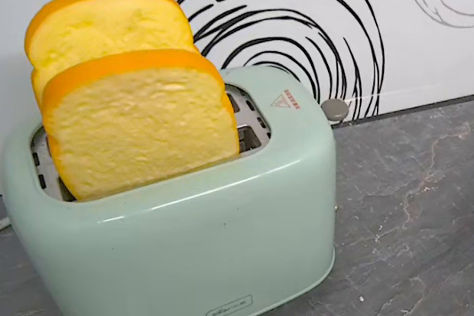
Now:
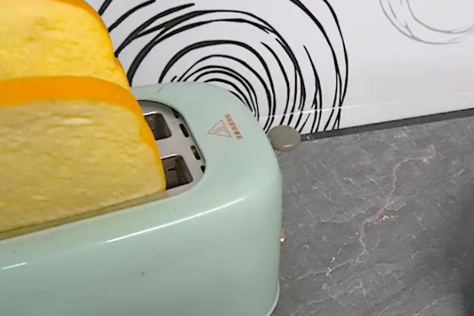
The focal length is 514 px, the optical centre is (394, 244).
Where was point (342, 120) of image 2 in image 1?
[381, 106]
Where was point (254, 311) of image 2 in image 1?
[314, 268]
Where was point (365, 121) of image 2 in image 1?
[402, 106]
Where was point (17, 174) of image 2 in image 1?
[126, 135]
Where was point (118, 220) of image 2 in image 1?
[203, 177]
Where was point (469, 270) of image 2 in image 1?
out of view
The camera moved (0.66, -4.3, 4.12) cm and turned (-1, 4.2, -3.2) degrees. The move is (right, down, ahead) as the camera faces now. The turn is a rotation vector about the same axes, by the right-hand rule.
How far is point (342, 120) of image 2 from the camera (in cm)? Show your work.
Match in image 1: (381, 106)
Lens distortion: small, but non-square pixels can throw off triangulation
Depth ≈ 65.8 cm
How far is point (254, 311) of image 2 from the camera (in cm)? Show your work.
Match in image 1: (314, 268)
Lens distortion: small, but non-square pixels can throw off triangulation
Depth ≈ 41.1 cm
